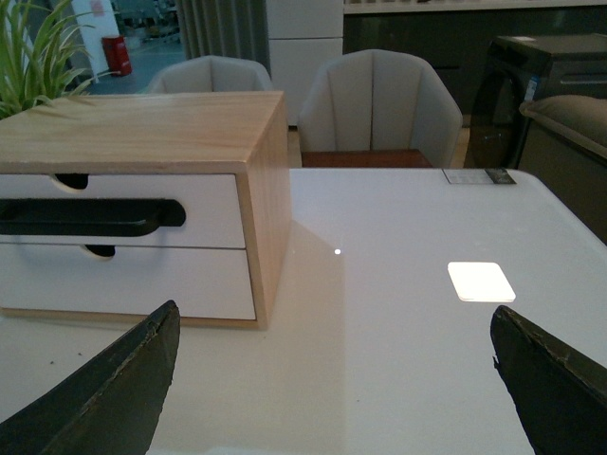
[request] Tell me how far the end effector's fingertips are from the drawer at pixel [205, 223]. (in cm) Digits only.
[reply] 28.8
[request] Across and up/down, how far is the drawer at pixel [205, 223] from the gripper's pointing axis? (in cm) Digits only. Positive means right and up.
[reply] -10.5, -10.7
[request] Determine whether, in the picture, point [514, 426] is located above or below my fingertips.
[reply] below
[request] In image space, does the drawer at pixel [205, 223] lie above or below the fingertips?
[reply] above
